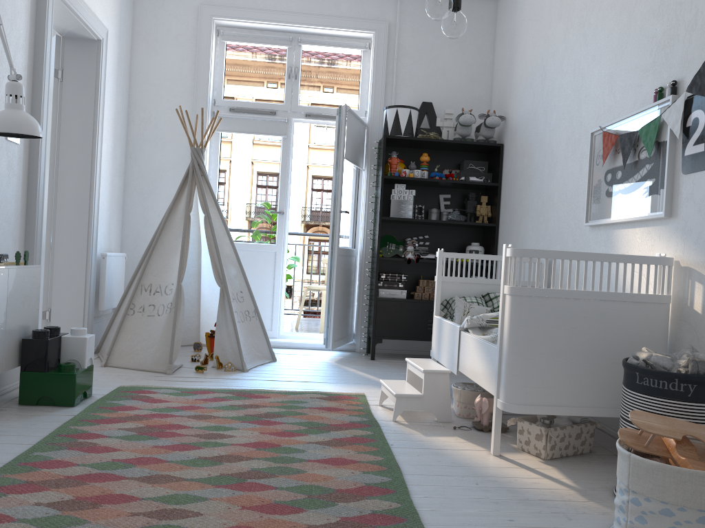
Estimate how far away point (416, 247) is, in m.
4.800
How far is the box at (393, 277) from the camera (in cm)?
473.5
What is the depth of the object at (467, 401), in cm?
305.5
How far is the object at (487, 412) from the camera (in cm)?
278.2
